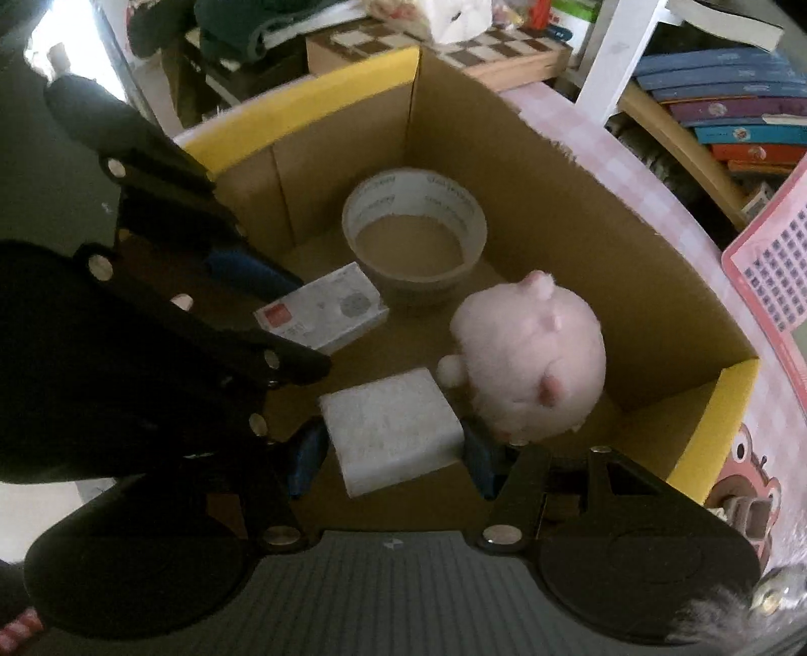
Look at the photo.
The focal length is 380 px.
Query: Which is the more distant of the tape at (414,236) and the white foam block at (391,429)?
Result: Of the tape at (414,236) and the white foam block at (391,429), the one with the larger depth is the tape.
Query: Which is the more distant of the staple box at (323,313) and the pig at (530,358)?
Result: Of the staple box at (323,313) and the pig at (530,358), the one with the larger depth is the staple box.
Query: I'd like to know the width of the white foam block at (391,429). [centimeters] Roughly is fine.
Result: The real width of the white foam block at (391,429) is roughly 5 centimeters.
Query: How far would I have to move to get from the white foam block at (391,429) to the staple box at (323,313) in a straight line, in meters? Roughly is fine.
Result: distance from the white foam block at (391,429) to the staple box at (323,313) is roughly 0.06 meters
